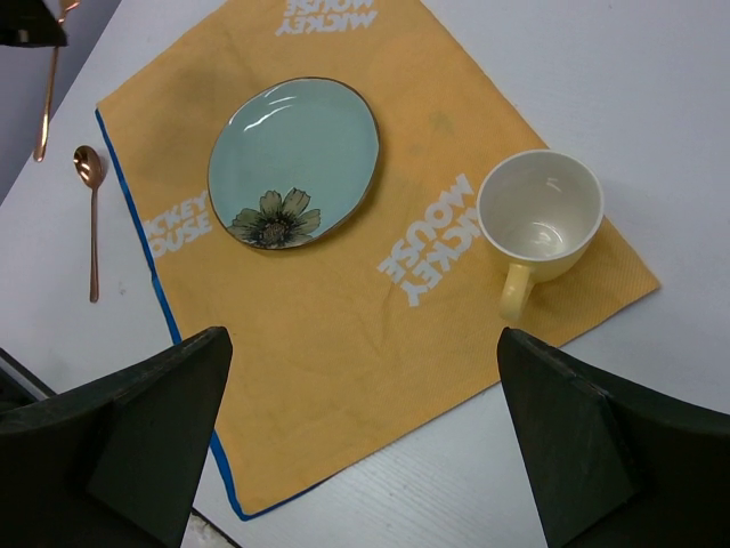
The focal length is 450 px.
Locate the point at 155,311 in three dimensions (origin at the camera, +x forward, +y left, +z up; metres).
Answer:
(0.496, 0.228, -0.043)

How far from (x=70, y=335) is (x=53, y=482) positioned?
55.1 cm

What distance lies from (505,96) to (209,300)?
363 mm

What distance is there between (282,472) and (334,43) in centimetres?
45.7

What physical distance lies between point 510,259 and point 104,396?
26.3 centimetres

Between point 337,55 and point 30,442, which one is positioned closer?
point 30,442

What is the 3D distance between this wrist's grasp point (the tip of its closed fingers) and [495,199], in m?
0.223

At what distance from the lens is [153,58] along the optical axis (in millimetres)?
606

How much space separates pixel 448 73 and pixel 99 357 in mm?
491

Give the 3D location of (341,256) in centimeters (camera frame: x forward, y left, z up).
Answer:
(43.7, 1.9, 1.5)

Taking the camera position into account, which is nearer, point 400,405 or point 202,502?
point 400,405

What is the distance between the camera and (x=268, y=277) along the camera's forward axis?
18.01 inches

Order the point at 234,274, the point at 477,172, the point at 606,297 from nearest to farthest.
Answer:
the point at 606,297 → the point at 477,172 → the point at 234,274

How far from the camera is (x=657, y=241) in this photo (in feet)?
1.175

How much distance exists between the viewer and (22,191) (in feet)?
2.047

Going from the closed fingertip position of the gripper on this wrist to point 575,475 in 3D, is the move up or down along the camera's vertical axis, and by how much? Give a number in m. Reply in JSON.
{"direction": "down", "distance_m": 0.022}

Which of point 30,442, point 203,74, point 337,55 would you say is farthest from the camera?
point 203,74

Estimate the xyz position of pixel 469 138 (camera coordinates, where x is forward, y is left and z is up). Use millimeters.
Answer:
(431, -104, 128)

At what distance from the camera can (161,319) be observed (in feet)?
1.611

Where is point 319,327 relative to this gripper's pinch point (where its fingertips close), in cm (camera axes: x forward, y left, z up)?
(27.7, 3.9, -3.1)

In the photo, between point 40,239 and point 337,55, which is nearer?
point 337,55

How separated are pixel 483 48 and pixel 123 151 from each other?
1.487 feet

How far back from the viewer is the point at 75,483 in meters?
0.072

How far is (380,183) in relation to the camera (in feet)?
1.463

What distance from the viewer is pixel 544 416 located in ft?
0.357

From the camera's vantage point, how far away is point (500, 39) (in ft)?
1.478

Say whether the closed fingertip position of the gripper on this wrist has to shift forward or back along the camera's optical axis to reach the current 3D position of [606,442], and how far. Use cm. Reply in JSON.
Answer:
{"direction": "back", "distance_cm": 6.9}
